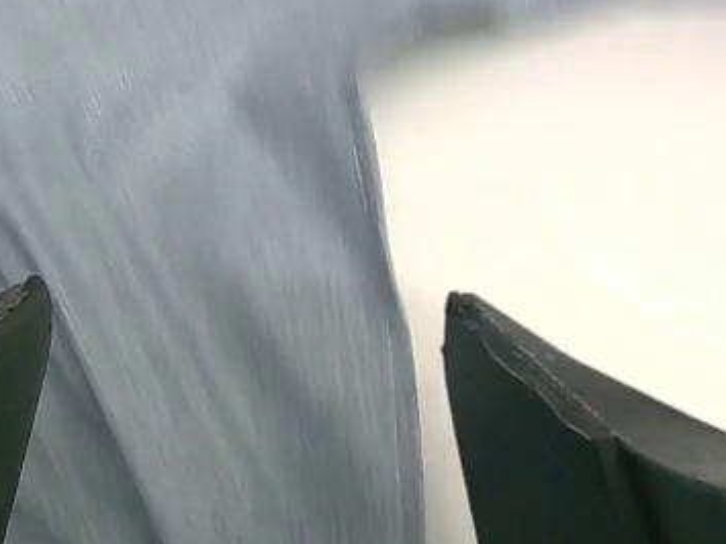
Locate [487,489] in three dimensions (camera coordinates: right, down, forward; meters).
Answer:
(0.018, 0.032, 0.124)

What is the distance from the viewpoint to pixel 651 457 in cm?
7.9

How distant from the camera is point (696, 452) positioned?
0.082m

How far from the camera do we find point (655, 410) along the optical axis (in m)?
0.095

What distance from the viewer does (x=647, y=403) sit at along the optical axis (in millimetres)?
97

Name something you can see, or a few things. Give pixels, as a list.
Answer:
- pillow (649, 225)

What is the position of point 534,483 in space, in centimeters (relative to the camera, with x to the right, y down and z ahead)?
(2.1, 2.6, 10.2)

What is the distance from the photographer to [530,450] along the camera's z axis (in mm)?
104

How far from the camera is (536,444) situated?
102 millimetres

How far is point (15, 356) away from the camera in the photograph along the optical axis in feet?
0.416

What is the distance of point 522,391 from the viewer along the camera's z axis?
10.6cm
